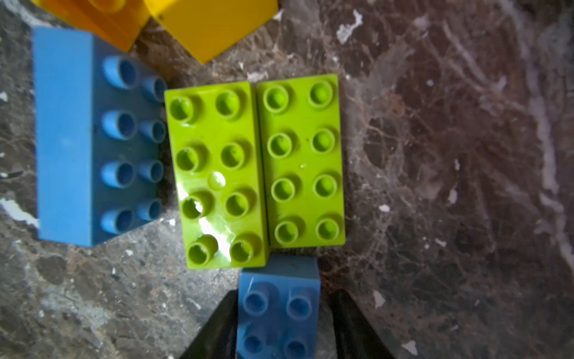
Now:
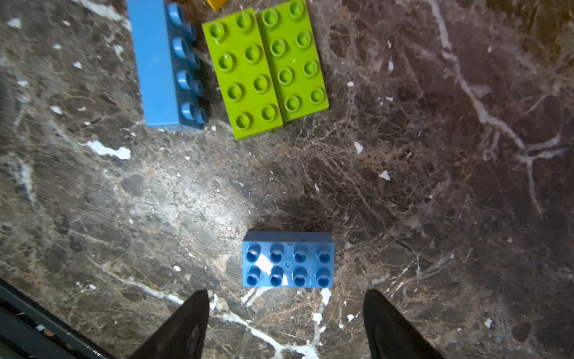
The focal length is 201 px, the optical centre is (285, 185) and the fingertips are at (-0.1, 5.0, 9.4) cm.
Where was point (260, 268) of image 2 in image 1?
out of view
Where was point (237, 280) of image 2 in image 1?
out of view
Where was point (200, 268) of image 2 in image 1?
out of view
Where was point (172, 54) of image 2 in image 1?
[97, 137]
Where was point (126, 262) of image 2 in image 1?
out of view
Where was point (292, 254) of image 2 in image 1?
out of view
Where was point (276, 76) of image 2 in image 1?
[269, 187]
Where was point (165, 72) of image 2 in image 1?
[78, 165]
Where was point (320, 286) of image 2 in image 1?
out of view
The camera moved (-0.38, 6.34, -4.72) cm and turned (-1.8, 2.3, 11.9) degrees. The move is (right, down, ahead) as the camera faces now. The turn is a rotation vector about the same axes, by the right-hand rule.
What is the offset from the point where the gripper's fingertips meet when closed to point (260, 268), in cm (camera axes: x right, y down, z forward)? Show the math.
Same point in image 1: out of view, so can't triangulate
Depth by eye ≈ 13.8 cm
Right of the camera ≈ -1.7 cm
Down from the camera ≈ 5.3 cm
Offset = (right, down, depth) - fingertips = (-1.7, 5.3, 13.8) - (-0.1, 5.0, 9.4) = (-1.6, 0.3, 4.4) cm
If I closed now, would that point be between the fingertips? no
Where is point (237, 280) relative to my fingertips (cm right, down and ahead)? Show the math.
Same point in image 1: out of view, so can't triangulate
Depth by eye ≈ 16.2 cm
Right of the camera ≈ -3.8 cm
Down from the camera ≈ 7.1 cm
Offset = (right, down, depth) - fingertips = (-3.8, 7.1, 16.2) - (-0.1, 5.0, 9.4) = (-3.7, 2.1, 6.8) cm
If I closed now, would that point be between the fingertips? no
